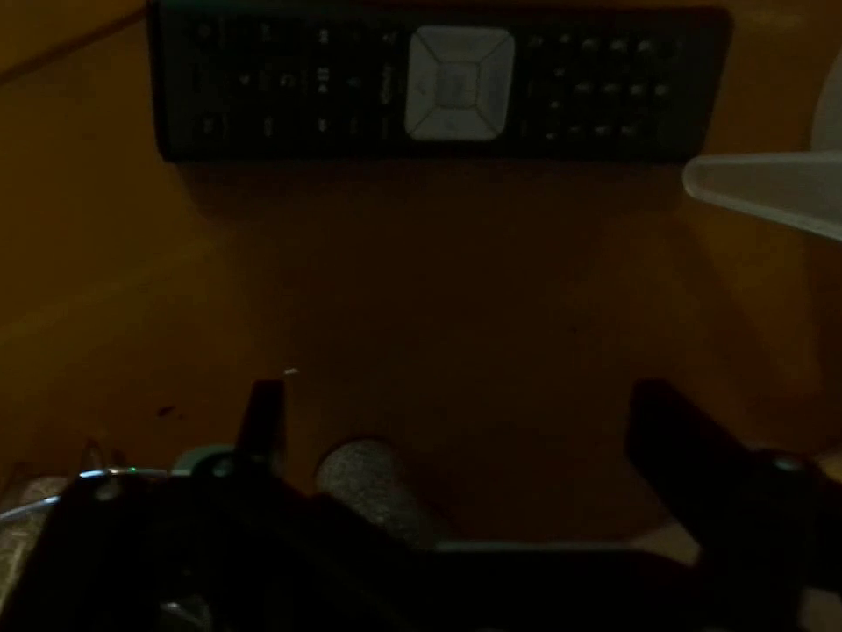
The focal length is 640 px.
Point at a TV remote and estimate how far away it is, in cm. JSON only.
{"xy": [336, 132], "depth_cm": 21.5}
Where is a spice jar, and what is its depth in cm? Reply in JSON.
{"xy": [367, 474], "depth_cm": 26.8}
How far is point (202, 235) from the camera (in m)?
0.24
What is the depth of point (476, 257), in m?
0.26
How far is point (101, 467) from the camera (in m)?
0.27
